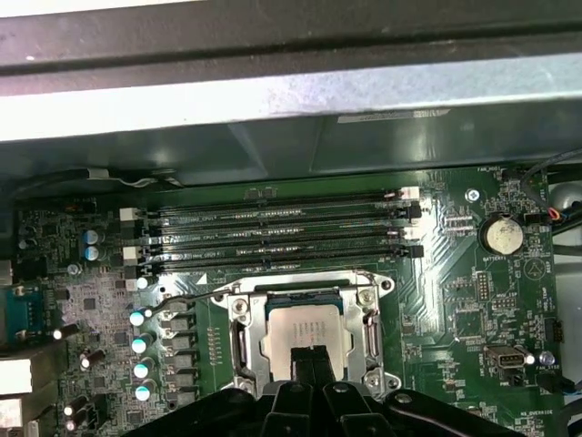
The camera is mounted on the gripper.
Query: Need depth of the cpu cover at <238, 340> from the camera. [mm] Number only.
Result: 201
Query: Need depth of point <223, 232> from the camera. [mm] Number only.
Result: 203
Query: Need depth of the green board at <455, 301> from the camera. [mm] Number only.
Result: 202
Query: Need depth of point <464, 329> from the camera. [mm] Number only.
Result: 202
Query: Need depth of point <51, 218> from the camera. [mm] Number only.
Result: 206
